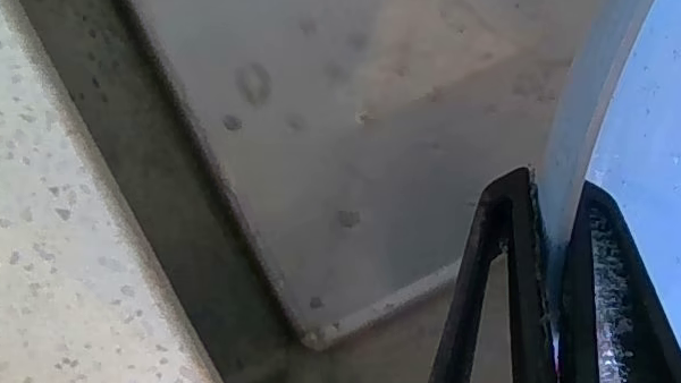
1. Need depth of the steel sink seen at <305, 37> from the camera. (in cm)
49.2 cm.
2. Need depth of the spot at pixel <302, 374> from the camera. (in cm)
44.7 cm.
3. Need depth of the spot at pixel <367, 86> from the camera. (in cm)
49.4 cm.
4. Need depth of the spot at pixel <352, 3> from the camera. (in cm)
49.6 cm.
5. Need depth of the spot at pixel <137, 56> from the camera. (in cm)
47.4 cm.
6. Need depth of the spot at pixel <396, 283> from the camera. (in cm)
48.5 cm.
